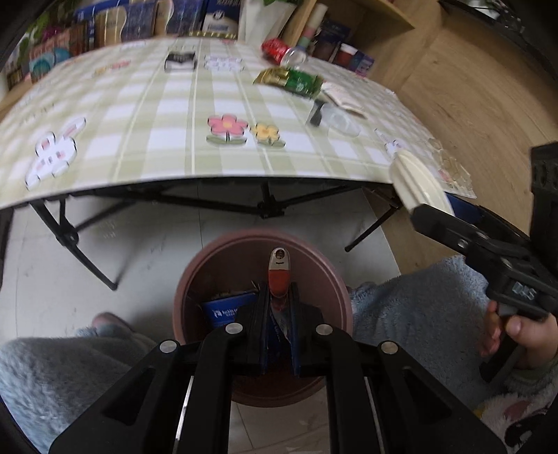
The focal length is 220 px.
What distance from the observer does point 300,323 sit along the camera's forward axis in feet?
0.29

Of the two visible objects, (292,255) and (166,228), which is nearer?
(292,255)

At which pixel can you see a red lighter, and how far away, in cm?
(278, 276), 12.4 cm

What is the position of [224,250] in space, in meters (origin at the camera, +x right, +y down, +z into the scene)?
(-0.079, 0.027, 0.309)

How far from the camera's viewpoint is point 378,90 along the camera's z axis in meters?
0.56

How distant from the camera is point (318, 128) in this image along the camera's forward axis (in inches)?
9.66

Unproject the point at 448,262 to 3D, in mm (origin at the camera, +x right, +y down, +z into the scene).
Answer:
(286, 51, 273)

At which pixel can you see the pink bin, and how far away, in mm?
[216,265], 326 mm

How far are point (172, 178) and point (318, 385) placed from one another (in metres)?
0.30

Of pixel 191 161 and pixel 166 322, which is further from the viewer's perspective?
pixel 166 322

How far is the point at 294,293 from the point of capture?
113 mm

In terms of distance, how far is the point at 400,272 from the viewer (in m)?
0.84

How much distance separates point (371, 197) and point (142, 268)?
101.3 cm

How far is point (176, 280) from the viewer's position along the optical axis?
1.826ft

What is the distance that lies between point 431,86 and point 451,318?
859 mm

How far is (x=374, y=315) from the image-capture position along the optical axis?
36.6 centimetres

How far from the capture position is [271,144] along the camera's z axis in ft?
0.65

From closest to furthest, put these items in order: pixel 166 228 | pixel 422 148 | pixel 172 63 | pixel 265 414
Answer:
pixel 172 63
pixel 422 148
pixel 265 414
pixel 166 228

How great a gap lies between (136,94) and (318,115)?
24.6cm
